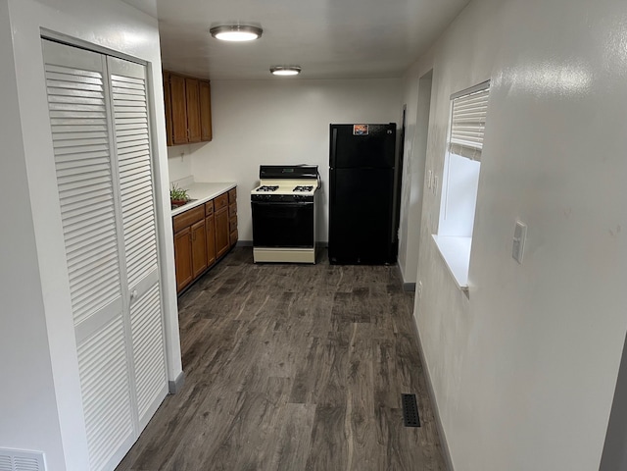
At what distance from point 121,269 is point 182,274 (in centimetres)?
217

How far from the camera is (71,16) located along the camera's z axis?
165 cm

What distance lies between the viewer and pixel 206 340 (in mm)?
3500

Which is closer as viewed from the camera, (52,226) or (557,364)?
(557,364)

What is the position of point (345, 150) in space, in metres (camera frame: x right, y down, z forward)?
(0.36, -0.96, 5.04)

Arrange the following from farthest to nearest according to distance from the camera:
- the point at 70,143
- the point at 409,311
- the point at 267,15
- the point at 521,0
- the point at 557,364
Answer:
the point at 409,311 → the point at 267,15 → the point at 70,143 → the point at 521,0 → the point at 557,364

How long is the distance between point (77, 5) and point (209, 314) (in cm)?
279

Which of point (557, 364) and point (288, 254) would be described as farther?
point (288, 254)

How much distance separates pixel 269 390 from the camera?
2.85 m

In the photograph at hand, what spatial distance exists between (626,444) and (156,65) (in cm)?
249

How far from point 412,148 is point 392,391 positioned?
241 centimetres

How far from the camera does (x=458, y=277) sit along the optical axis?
6.88 feet

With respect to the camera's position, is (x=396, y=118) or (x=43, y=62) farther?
(x=396, y=118)

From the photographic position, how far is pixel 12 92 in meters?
1.41

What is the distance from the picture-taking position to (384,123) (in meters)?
5.71

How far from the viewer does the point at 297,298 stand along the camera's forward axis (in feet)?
14.3

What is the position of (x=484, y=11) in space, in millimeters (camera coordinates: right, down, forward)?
(707, -925, 1839)

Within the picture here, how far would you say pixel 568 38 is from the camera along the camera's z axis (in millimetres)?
1049

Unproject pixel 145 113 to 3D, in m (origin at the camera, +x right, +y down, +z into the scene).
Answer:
(-0.88, -0.64, 2.32)

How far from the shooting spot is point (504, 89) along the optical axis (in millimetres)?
1549

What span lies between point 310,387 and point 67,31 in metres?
2.30

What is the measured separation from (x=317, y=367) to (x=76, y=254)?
73.5 inches

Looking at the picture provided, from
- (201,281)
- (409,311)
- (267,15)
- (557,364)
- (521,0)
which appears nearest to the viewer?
(557,364)
